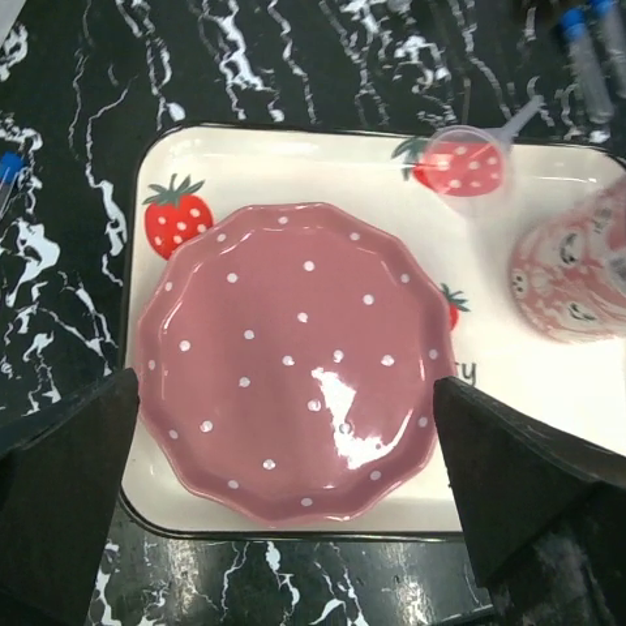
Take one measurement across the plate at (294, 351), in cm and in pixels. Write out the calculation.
True size ≈ 19.2 cm
Opposite edges: (279, 204), (310, 520)
Size in pixels = √((310 − 279)² + (520 − 204)²) = 318 px
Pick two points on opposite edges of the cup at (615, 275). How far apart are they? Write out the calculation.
True size ≈ 8.2 cm
Opposite edges: (606, 189), (623, 336)
Size in pixels = √((623 − 606)² + (336 − 189)²) = 148 px
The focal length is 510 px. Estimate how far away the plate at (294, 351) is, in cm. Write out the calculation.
Distance = focal length × true size ÷ size in pixels = 510 × 19.2 ÷ 318 = 30.8 cm
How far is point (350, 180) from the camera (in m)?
0.349
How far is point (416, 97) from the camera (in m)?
0.368
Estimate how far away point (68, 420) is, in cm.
10.0
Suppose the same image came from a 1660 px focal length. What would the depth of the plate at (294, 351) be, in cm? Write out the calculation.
Distance = focal length × true size ÷ size in pixels = 1660 × 19.2 ÷ 318 = 100.2 cm
